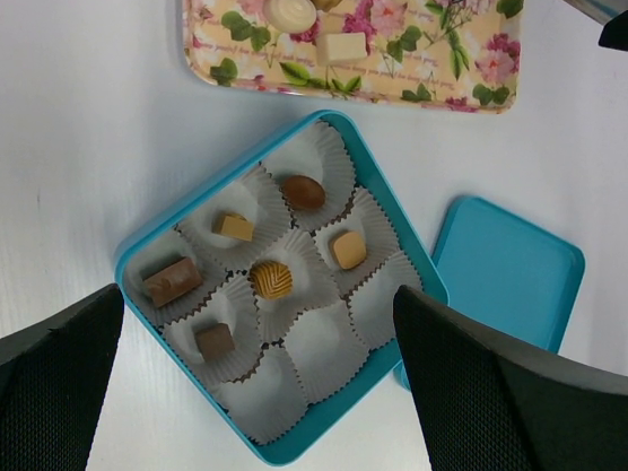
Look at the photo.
Operator: Give the straight-line distance between the lid @ <511, 275> and the tool tip. I need it in cm.
Robot: 36.9
Operator: Should the jaws be shifted right to match up with the brown chocolate @ <172, 282>? True or false?
Robot: false
Operator: Give me the range from the camera to the tan chocolate @ <348, 246>. I need it in cm.
Robot: 34.8
Operator: Which direction and how far sideways to align the fingertips with the tan chocolate @ <348, 246>, in cm?
Robot: 6.8 right
Operator: How much more forward travel do the fingers need to be level with the brown chocolate @ <172, 282>, in cm?
Robot: 8.8
